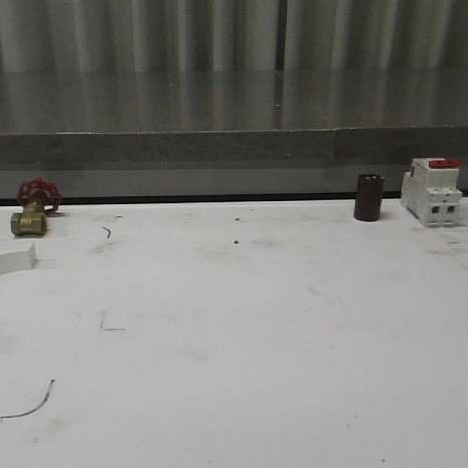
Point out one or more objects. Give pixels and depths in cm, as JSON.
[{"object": "black cylindrical capacitor", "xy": [369, 188], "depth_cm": 57.6}, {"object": "brass valve red handle", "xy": [39, 196], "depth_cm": 60.0}]
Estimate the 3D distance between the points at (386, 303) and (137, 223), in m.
0.305
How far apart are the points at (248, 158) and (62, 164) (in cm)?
23.7
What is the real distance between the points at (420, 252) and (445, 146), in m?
0.183
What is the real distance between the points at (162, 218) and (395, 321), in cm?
31.1
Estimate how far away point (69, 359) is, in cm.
36.9
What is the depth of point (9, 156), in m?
0.627
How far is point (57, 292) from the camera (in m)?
0.458
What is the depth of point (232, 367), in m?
0.360
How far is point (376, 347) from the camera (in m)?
0.379
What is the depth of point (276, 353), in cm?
37.4
